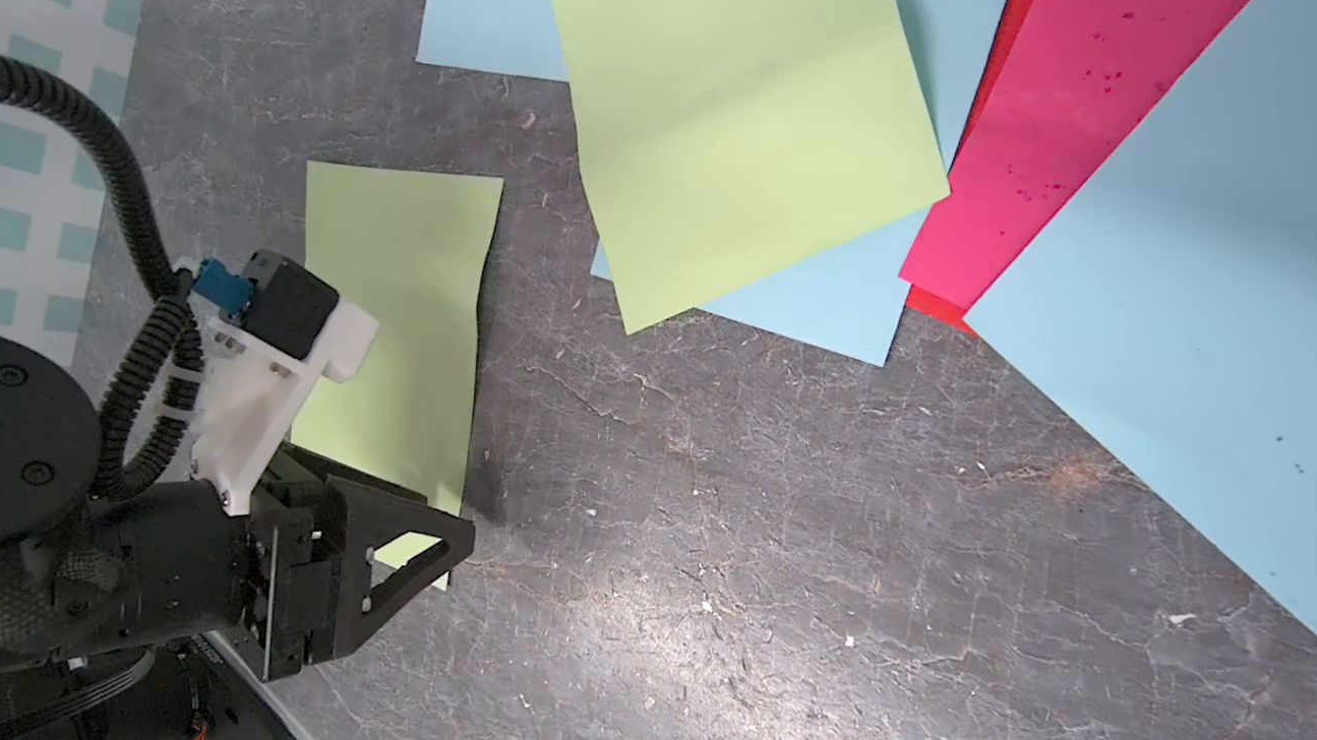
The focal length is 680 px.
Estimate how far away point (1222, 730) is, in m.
0.227
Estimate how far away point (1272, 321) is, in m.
0.218
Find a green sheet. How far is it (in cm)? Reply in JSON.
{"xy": [760, 148], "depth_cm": 29.3}
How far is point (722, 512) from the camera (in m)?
0.306
